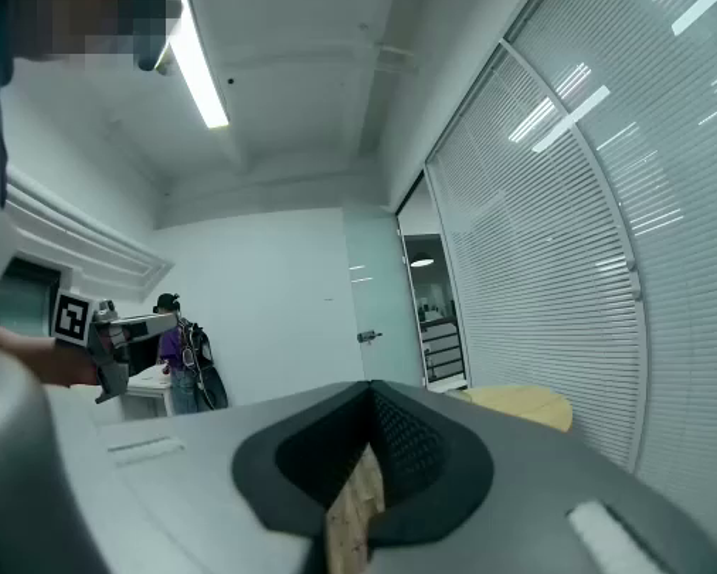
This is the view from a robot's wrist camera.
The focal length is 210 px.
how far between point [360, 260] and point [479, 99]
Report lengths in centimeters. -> 151.4 centimeters
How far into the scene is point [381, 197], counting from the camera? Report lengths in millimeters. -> 2693 millimeters
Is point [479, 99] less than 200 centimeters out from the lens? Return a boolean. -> True
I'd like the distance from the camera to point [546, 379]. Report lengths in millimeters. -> 796 millimeters
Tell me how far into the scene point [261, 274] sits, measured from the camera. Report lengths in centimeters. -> 233.0 centimeters
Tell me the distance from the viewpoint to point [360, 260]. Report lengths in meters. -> 1.928 meters
